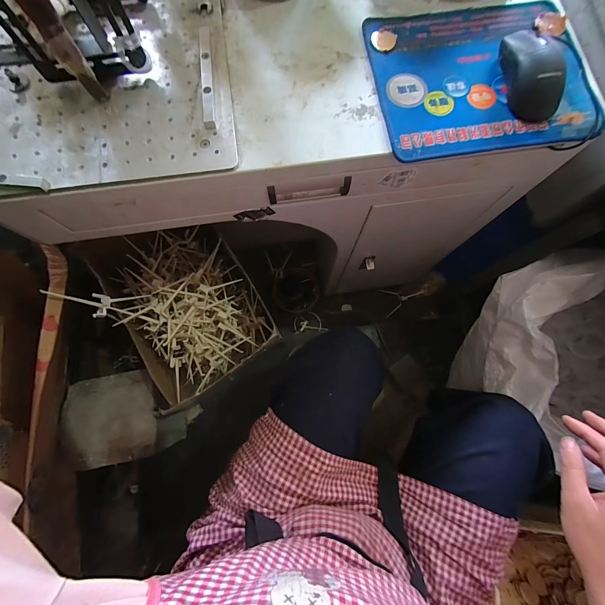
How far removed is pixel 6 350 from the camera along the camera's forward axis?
553 mm

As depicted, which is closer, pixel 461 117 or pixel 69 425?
pixel 461 117

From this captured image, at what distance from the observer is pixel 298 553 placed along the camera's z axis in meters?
0.31

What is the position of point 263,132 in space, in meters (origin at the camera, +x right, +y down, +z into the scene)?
(-0.046, -0.202, 0.356)

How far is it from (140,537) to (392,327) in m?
0.92

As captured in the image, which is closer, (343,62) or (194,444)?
(343,62)

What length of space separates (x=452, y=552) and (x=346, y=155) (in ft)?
1.76

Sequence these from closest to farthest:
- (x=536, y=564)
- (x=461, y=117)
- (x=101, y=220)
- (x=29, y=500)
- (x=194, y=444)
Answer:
(x=461, y=117)
(x=101, y=220)
(x=29, y=500)
(x=536, y=564)
(x=194, y=444)

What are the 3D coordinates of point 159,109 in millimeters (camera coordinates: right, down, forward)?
(-169, -228, 354)

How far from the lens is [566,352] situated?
656 millimetres

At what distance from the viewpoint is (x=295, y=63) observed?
0.38 m

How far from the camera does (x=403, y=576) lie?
381 mm

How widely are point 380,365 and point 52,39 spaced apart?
1.779 feet

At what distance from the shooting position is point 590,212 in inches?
19.51

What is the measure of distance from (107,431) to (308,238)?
706mm

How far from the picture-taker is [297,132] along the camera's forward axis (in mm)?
356

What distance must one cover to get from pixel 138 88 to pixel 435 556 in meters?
0.71

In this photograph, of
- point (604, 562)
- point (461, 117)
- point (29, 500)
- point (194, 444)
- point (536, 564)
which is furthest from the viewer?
point (194, 444)

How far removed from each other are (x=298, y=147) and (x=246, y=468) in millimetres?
456

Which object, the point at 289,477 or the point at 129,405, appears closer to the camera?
the point at 289,477

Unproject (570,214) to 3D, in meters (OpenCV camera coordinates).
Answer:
(0.463, -0.153, 0.520)

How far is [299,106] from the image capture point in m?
0.36

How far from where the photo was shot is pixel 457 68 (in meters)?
0.37
